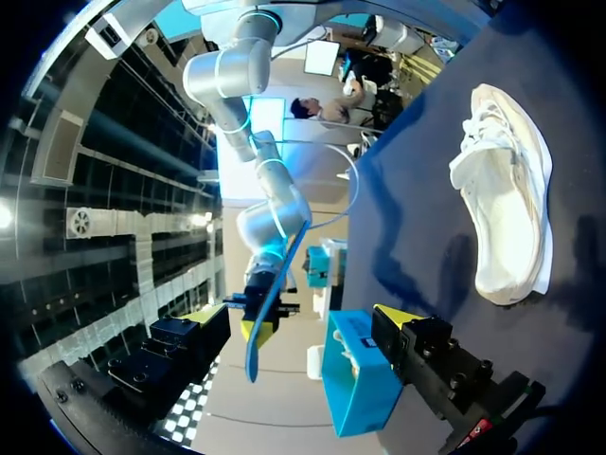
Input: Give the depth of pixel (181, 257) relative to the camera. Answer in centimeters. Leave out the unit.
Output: 534.0
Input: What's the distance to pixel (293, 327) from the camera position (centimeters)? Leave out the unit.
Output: 257.1
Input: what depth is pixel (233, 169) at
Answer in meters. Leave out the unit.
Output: 1.859
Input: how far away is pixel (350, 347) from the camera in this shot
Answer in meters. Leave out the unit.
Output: 0.430
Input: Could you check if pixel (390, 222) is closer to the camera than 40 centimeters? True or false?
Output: false
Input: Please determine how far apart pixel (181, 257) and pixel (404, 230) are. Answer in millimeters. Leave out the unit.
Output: 6315
